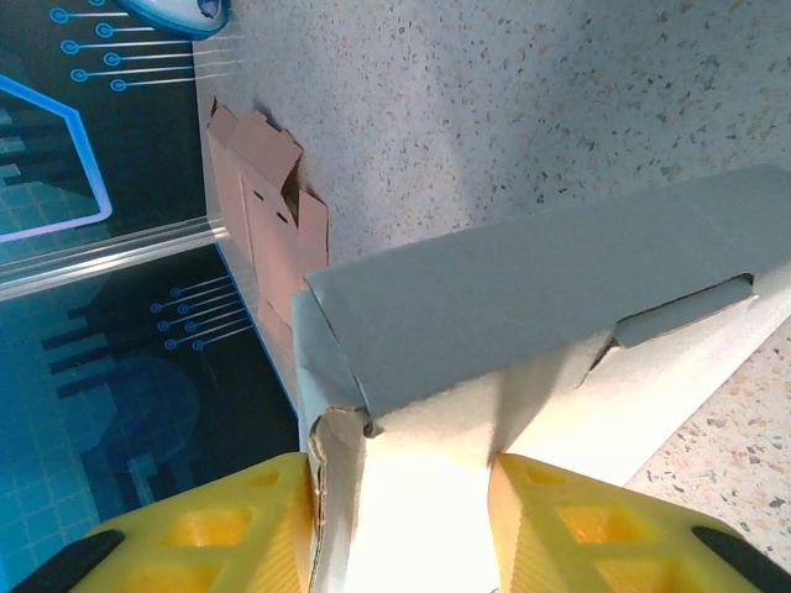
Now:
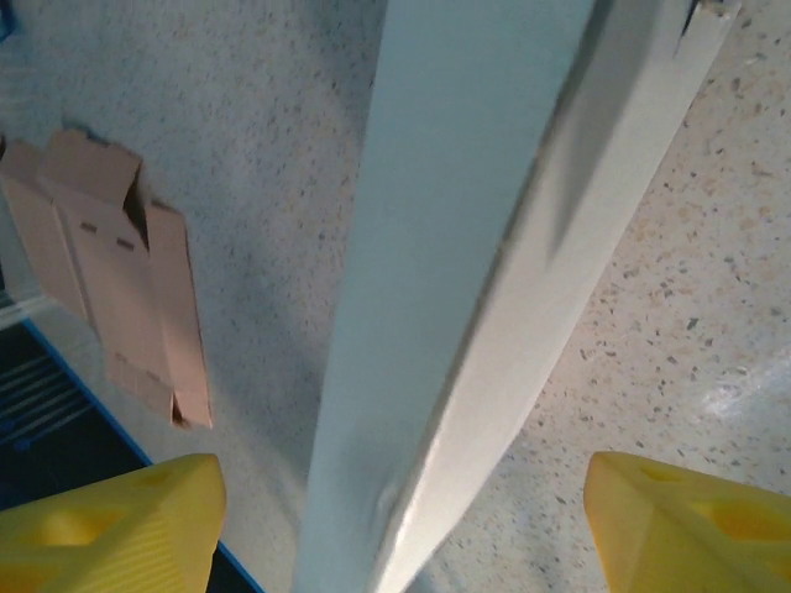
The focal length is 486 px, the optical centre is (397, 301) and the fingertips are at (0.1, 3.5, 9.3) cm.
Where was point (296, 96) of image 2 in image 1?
[425, 136]
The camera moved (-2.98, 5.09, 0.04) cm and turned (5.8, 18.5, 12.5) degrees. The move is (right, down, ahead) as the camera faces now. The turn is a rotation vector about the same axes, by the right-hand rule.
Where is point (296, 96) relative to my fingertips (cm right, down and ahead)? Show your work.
In image 1: (425, 136)
Lens distortion: small
With the camera's turn undone = (425, 136) rotated by (-5.8, -18.5, -12.5) degrees = (235, 198)
Disparity in y = 198 − 96 = 102 px
Pixels from centre = 198 − 301 = -103 px
Depth = (focal length × move down − pixels from centre × move ahead) ÷ disparity = (486 × 5.09 − (-103) × 0.04) ÷ 102 = (2473.74 − (-4.12)) ÷ 102 = 2477.86 ÷ 102 = 24.3 cm
Right of the camera = (x − centre x) × depth ÷ focal length = (296 − 397) × 24.3 ÷ 486 = -5.1 cm
Down from the camera = (y − centre y) × depth ÷ focal length = (96 − 301) × 24.3 ÷ 486 = -10.2 cm
From the fingertips = (right, down, depth) − fingertips = (-5.1, -10.2, 24.3) − (0.1, 3.5, 9.3) = (-5.2, -13.7, 15.0) cm
Would the fingertips close on that exact spot? no
